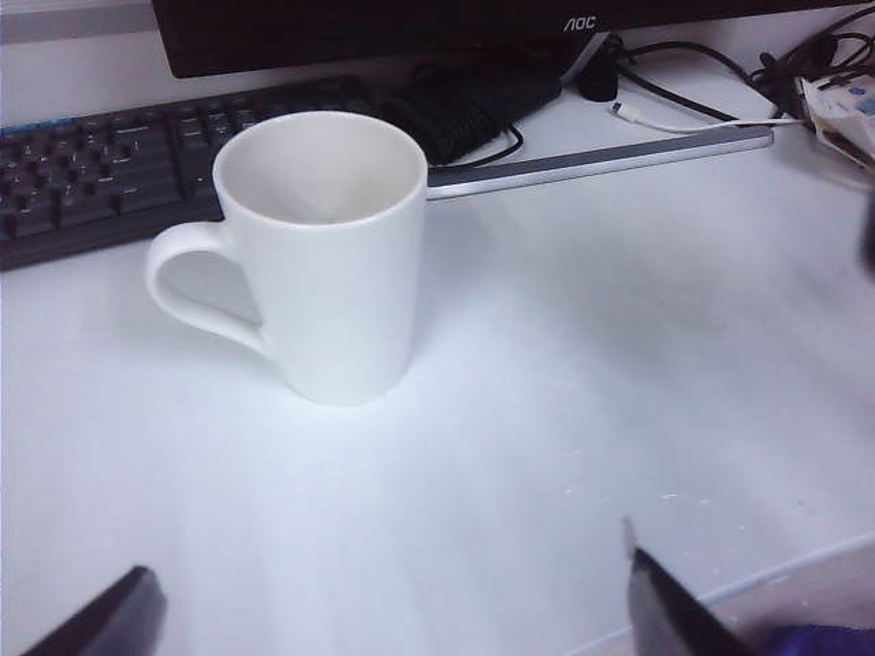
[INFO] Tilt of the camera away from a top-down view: 42 degrees
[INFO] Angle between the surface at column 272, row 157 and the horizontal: 78 degrees
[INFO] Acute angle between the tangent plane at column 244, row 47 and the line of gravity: 3 degrees
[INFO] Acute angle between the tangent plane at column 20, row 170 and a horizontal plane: 2 degrees
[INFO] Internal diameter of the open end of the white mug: 3 in
